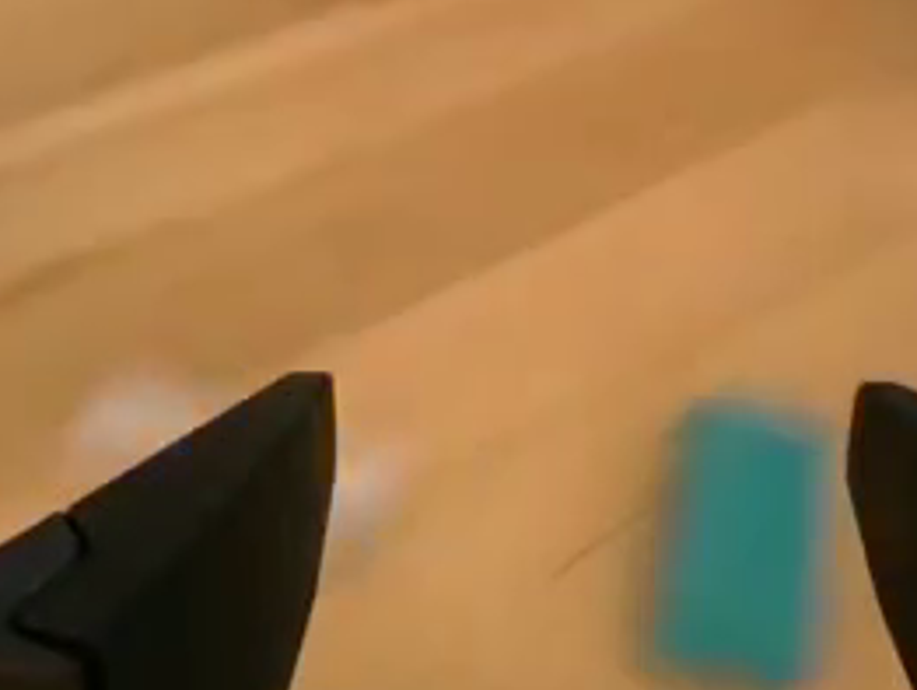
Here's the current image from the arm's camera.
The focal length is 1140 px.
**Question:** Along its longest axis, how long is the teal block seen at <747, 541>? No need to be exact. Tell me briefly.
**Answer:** About 65 mm, I think.

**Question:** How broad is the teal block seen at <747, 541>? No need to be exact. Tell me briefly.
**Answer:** roughly 40 mm

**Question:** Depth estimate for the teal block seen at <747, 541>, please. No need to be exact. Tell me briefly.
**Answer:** It's roughly 263 mm from the lens.

